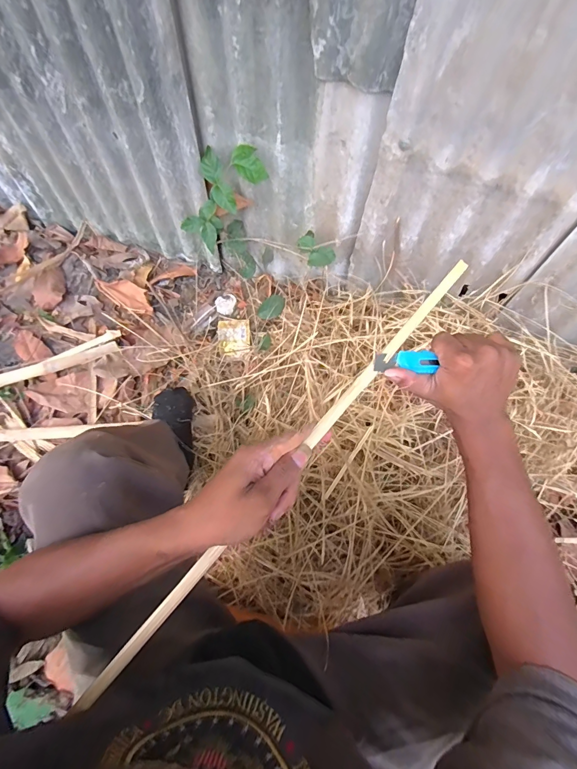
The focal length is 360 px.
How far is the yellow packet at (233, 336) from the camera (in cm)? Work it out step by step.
Edge pixels: (234, 319), (234, 357)
Physical span ≈ 9.9 cm
Span in pixels = 357 − 319 = 38 px
Distance from the camera = focal length × physical span ÷ span in pixels = 360 × 9.9 ÷ 38 = 93.8 cm
